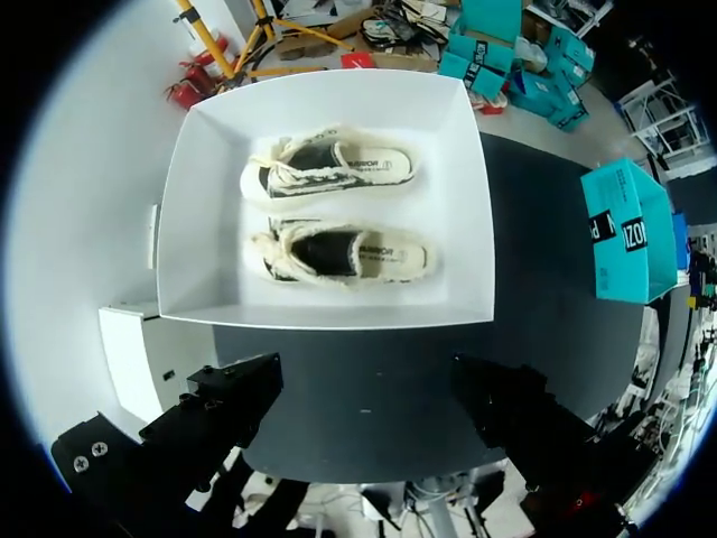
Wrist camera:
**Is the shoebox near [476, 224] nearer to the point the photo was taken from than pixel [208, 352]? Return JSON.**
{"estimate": true}

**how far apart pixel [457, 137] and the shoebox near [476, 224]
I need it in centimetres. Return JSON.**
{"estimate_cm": 12.7}

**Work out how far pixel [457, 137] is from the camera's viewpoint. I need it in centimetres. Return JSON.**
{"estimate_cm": 25.5}

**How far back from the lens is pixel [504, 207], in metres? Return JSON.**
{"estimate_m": 0.348}

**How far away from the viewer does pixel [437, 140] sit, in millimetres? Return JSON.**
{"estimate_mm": 331}

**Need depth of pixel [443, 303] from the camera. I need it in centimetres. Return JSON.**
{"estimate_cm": 33.5}

